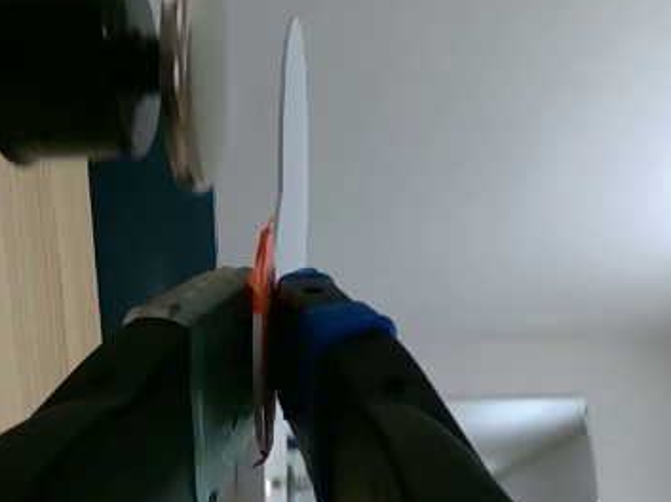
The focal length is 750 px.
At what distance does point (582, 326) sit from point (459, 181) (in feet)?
3.68

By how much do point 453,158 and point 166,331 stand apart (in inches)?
66.74

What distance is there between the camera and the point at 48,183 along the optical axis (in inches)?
18.42

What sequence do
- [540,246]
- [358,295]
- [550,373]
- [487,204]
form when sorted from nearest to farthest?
[487,204]
[540,246]
[358,295]
[550,373]

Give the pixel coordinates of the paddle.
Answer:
[287,132]

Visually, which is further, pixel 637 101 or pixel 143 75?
pixel 637 101

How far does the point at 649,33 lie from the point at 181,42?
1.45 meters

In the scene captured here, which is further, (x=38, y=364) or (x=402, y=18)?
(x=402, y=18)

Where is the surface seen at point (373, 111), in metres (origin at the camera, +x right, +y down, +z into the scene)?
(0.081, -0.297, 1.601)

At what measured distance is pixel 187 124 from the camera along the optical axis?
134mm

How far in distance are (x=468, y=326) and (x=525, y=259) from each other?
0.54 meters

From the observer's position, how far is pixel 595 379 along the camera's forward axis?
9.015 feet

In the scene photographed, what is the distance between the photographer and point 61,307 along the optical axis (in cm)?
48.5

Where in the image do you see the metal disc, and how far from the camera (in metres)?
(189,57), 0.134 metres

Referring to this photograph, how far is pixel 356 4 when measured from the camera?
52.53 inches

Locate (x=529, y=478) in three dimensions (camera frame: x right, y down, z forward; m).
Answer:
(0.812, 0.953, 3.071)

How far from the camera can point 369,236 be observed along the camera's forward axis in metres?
2.10

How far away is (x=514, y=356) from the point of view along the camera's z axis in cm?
278.6

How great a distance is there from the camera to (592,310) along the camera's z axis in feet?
8.38
